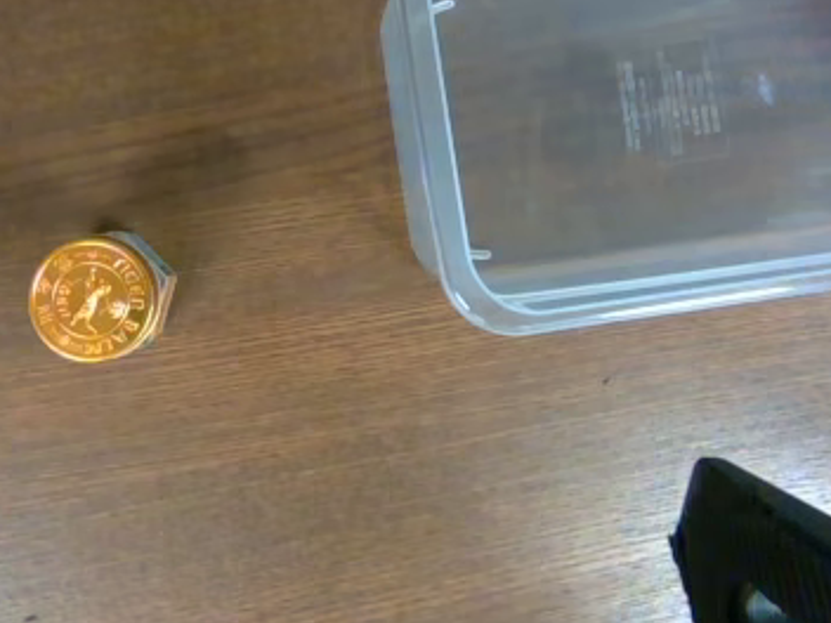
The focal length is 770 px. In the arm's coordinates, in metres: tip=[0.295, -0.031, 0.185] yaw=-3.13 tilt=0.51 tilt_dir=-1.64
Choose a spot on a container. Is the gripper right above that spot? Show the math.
Container: at (716, 90)
Where the gripper would land: (291, 347)
Offset right in the picture: about 0.168 m
Offset up in the picture: about 0.102 m
Picture right, in the arm's axes = (cos(yaw), sin(yaw)) = (cos(-3.13), sin(-3.13)) = (-1.000, -0.012)
Picture up, in the arm's axes = (-sin(yaw), cos(yaw)) = (0.012, -1.000)
Move = offset right * picture right + offset up * picture up = 0.168 * (-1.000, -0.012) + 0.102 * (0.012, -1.000) = (-0.167, -0.104) m
Target = tip + move = (0.295, -0.031) + (-0.167, -0.104) = (0.128, -0.135) m
Length of the move = sqrt((-0.167)^2 + (-0.104)^2) = 0.197 m
Lined up (within 0.02 m)? 0.197 >= 0.02, so no
